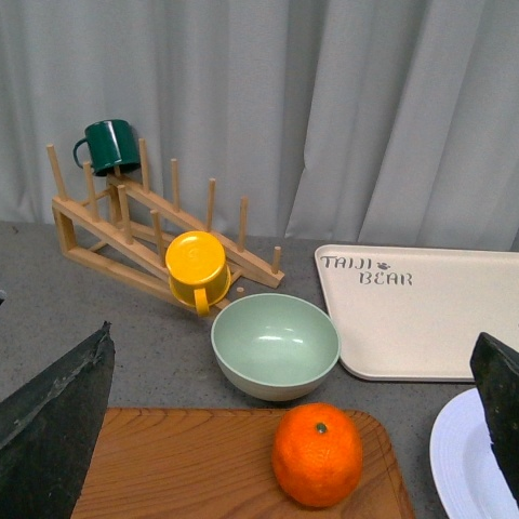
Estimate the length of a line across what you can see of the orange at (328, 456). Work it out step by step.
Real size ≈ 7.2 cm
Opposite edges: (271, 456), (362, 456)
Size in the image = 362 − 271 = 91 px
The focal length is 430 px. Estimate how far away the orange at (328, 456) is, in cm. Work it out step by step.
Depth = focal length × real size ÷ size in the image = 430 × 7.2 ÷ 91 = 34.0 cm
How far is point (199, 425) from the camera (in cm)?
40.9
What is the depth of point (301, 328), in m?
0.501
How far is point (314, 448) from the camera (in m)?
0.328
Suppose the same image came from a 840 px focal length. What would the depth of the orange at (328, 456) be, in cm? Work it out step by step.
Depth = focal length × real size ÷ size in the image = 840 × 7.2 ÷ 91 = 66.5 cm
